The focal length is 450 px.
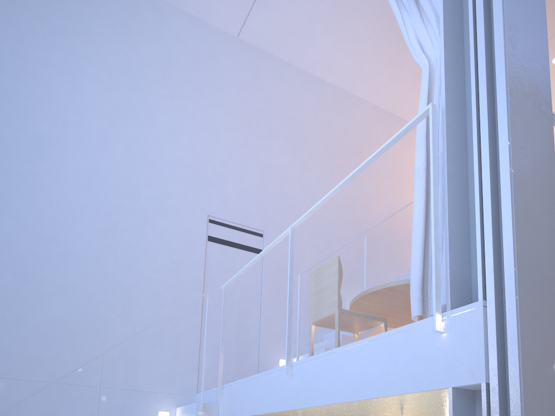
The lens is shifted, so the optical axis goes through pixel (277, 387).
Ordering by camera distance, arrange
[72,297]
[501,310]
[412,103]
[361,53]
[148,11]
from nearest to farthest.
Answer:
1. [501,310]
2. [72,297]
3. [148,11]
4. [361,53]
5. [412,103]

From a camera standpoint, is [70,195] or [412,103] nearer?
[70,195]

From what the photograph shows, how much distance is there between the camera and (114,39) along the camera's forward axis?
249cm

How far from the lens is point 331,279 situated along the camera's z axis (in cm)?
164

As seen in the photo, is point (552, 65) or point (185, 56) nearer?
point (185, 56)

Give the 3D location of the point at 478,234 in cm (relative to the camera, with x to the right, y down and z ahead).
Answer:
(41, -31, 90)

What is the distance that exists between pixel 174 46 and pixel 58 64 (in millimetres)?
716

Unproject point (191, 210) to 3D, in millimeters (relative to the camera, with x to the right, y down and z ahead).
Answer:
(-502, -1024, 2590)

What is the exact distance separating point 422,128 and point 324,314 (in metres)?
0.66

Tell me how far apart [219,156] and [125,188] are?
644 mm

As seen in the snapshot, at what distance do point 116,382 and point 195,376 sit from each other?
418mm

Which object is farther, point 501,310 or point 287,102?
point 287,102

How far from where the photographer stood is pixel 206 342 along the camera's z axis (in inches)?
83.6

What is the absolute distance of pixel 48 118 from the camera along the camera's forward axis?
89.8 inches

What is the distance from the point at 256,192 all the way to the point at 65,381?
1.63 metres

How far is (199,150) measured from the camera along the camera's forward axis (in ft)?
8.72

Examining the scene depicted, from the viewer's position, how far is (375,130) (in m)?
3.37

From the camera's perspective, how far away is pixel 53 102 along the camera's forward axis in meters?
2.30

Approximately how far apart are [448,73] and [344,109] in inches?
101

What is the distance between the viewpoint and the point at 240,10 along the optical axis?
2.71 meters

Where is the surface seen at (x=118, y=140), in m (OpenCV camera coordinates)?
(-0.87, -1.35, 2.44)

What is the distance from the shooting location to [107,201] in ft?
7.78

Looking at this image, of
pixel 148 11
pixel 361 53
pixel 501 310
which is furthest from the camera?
pixel 361 53
